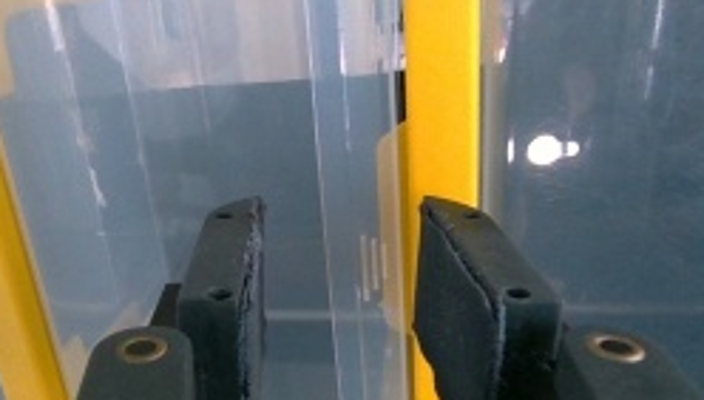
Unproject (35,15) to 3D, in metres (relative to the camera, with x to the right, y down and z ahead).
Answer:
(-0.049, -0.029, 0.091)

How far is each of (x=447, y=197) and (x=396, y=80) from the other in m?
0.02

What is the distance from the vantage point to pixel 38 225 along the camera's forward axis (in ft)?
0.37

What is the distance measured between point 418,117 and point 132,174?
0.05m

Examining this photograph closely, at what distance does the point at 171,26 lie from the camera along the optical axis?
91mm

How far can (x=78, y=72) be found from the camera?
0.310ft

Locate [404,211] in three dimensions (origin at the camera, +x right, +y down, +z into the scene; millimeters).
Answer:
(8, 2, 94)

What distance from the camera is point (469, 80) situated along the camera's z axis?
10.2cm

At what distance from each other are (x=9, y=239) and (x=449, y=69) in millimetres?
92

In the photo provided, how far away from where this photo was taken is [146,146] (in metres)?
0.10

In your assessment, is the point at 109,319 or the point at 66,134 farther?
the point at 109,319

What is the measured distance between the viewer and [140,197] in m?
0.10

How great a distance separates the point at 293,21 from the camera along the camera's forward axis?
90mm

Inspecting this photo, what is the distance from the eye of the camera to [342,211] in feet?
0.30

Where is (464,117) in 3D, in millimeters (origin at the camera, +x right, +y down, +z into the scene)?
(18, -13, 104)

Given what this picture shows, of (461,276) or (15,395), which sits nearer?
(461,276)

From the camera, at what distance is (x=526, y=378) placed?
0.07 meters

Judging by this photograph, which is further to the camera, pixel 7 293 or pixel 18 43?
pixel 7 293

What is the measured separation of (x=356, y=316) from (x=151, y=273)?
0.04m
